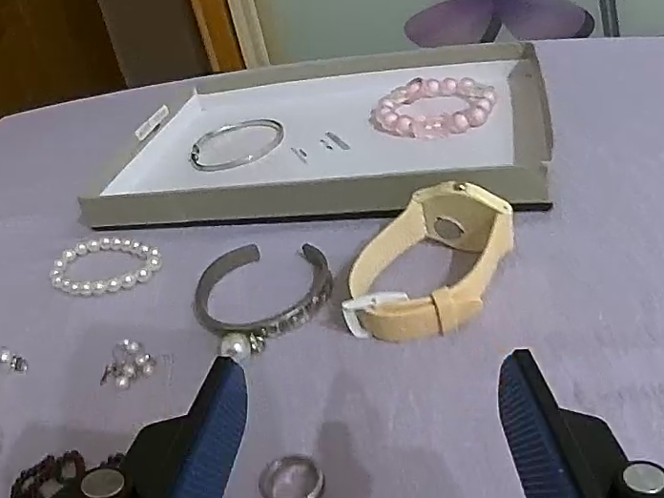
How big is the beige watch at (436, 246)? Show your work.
Physical size ≈ 7.6 cm
Edges: (389, 341), (469, 183)
Size in the image = √((469 − 389)² + (341 − 183)²) = 177 px
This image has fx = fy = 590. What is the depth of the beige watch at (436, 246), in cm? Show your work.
Distance = focal length × physical size / size in the image = 590 × 7.6 / 177 = 25.3 cm
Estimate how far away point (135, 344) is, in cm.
26.2
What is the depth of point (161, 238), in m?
0.34
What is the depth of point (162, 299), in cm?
29.4
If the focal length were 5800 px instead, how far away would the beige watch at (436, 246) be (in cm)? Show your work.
Distance = focal length × physical size / size in the image = 5800 × 7.6 / 177 = 249.0 cm
